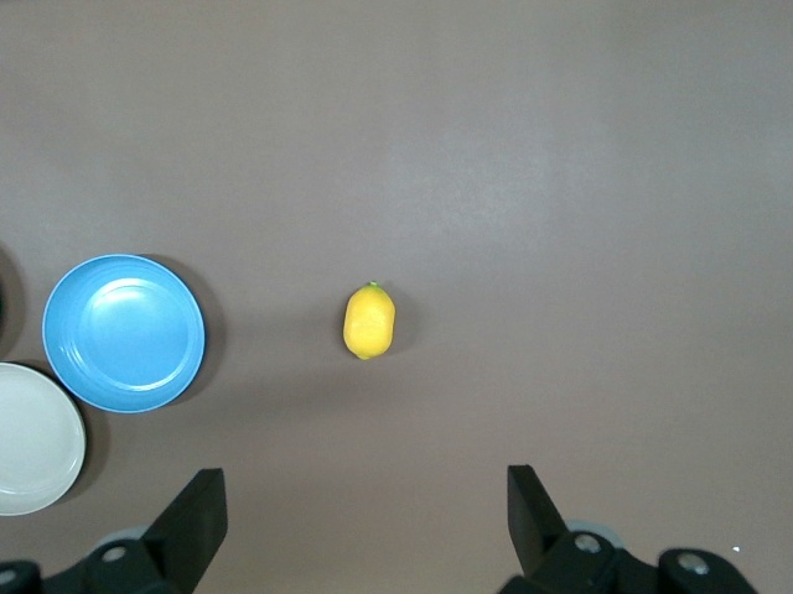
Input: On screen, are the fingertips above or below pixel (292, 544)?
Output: above
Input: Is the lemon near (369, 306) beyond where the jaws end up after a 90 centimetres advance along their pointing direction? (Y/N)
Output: N
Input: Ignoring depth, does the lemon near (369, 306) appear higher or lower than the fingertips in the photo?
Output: higher
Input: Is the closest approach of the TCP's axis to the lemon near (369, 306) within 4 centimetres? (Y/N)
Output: Y
